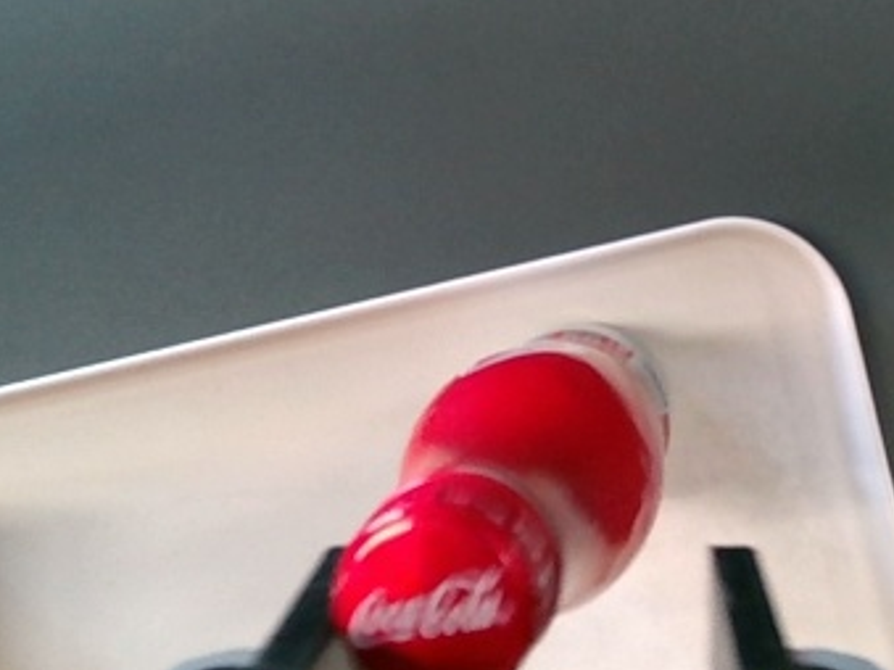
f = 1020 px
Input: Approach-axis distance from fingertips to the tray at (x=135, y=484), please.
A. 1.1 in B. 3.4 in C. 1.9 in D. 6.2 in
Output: D
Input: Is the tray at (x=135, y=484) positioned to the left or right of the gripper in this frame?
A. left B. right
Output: A
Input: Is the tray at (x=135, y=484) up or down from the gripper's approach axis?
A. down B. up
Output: A
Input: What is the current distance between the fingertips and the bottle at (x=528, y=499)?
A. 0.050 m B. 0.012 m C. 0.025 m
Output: C
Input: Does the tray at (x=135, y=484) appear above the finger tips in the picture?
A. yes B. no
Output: A
